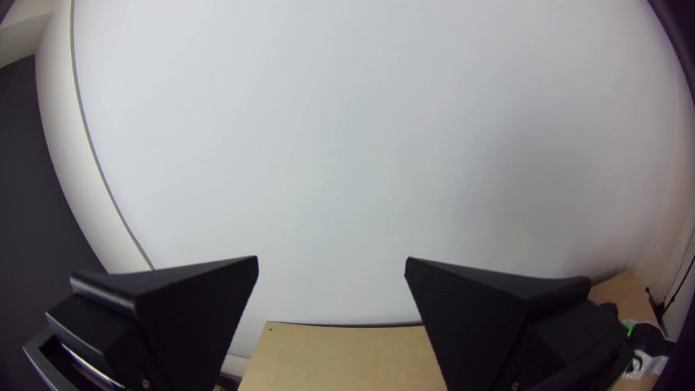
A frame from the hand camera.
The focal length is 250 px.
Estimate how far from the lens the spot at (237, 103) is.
0.362 meters

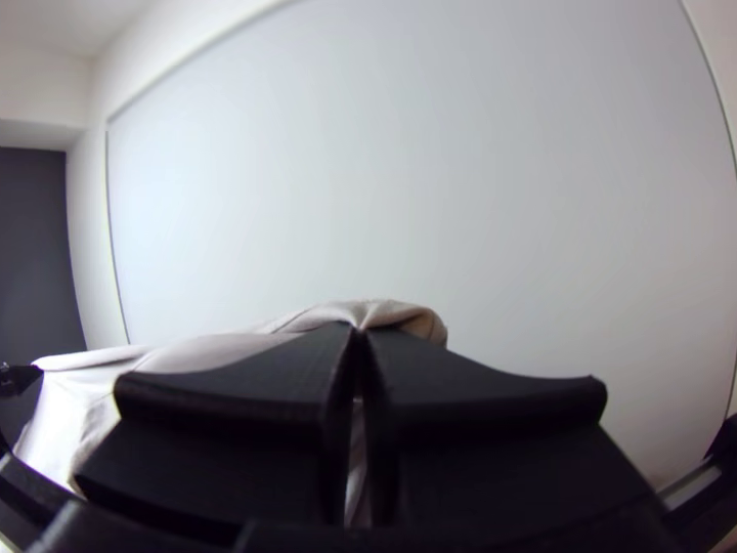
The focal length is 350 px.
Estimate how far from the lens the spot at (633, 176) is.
0.487 meters

